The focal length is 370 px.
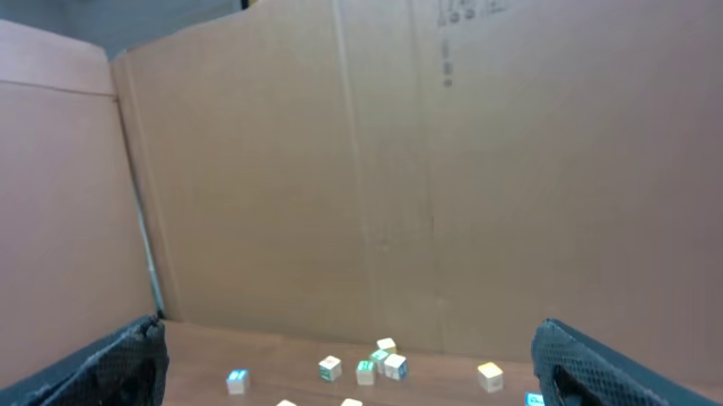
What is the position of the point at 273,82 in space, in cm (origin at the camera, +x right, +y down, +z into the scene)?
(-17.9, -25.3, 78.1)

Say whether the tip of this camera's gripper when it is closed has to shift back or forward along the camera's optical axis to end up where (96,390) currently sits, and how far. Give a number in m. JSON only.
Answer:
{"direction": "back", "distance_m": 0.024}

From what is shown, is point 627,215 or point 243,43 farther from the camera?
point 243,43

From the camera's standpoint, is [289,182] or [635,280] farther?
[289,182]

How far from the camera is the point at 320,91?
734 millimetres

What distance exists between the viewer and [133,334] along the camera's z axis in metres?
0.08

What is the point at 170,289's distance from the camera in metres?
1.14

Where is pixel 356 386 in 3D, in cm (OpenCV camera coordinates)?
(-0.3, 33.8, 66.5)

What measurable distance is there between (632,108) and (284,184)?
0.65m

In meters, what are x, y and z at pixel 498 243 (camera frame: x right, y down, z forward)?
(0.250, 0.074, 0.648)

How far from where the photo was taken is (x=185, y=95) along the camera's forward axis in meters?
0.92

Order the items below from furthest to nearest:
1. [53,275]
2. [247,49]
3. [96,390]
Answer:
[53,275]
[247,49]
[96,390]

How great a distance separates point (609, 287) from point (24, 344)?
1.22 m

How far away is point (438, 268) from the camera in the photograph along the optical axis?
705 millimetres

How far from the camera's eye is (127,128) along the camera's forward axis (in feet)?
3.50

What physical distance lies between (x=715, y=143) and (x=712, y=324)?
272 mm

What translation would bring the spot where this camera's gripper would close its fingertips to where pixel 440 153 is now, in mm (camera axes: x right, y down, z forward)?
(147, -120, 563)

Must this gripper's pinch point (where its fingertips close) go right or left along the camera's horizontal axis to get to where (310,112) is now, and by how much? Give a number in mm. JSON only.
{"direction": "left", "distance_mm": 98}

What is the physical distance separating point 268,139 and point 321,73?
7.71 inches

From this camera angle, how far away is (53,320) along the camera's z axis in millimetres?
896

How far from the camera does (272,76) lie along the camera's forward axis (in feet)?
2.56

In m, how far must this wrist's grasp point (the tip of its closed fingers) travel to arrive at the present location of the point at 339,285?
0.74

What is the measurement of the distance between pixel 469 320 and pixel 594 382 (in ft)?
2.23

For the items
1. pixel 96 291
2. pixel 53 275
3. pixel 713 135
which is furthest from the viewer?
pixel 96 291

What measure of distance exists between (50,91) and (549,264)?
1.20 metres

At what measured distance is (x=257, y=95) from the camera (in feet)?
2.65

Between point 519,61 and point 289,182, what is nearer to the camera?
point 519,61
